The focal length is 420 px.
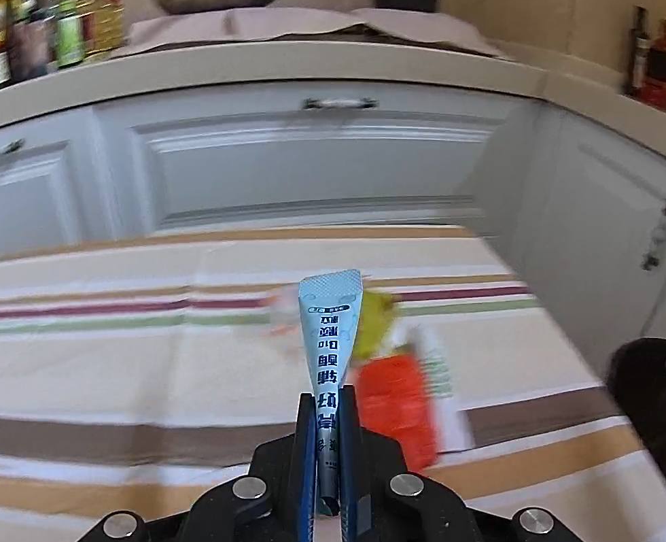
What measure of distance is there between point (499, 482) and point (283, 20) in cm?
71.8

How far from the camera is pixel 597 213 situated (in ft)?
2.051

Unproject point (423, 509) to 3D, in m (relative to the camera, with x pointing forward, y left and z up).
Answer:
(0.069, -0.017, -0.045)

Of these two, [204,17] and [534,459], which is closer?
[534,459]

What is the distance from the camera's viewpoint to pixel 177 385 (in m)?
0.245

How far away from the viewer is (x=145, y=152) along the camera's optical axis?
2.028 ft

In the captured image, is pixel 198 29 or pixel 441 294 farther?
pixel 198 29

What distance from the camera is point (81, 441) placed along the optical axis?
7.89 inches

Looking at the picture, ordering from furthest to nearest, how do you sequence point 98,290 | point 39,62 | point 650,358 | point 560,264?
1. point 560,264
2. point 39,62
3. point 650,358
4. point 98,290

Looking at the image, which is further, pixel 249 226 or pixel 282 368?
pixel 249 226

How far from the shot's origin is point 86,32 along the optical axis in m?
0.686

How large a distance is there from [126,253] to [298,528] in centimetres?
37.6

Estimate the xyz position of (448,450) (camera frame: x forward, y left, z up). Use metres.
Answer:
(0.212, -0.066, -0.100)

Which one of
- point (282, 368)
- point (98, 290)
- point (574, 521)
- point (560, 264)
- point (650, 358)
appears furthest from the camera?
point (560, 264)

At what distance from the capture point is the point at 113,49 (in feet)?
2.462

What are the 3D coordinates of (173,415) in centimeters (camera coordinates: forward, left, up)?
(22.6, 9.5, -8.5)

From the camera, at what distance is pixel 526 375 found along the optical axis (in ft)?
0.862

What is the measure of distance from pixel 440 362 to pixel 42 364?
290 mm

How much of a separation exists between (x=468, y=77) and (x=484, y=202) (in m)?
0.274

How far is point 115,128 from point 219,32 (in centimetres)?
24.7

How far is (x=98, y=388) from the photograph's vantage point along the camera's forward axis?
236mm

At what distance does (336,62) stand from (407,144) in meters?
0.201

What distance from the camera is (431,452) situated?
0.587 ft
